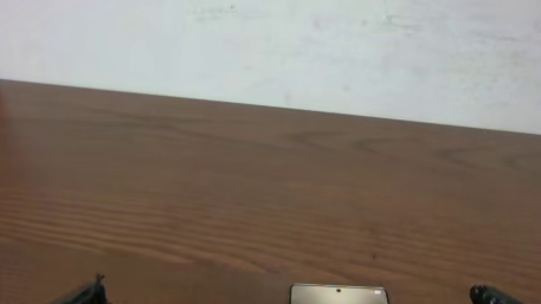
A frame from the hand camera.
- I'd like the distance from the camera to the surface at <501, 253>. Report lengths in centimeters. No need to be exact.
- Approx. 34cm
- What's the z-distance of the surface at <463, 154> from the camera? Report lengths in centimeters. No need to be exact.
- Approx. 51cm
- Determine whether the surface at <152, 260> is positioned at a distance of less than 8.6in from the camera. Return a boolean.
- False
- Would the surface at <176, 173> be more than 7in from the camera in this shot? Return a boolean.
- True
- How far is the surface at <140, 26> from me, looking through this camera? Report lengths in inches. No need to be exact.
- Approx. 23in
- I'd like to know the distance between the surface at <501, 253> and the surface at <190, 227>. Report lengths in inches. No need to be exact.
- Approx. 12in
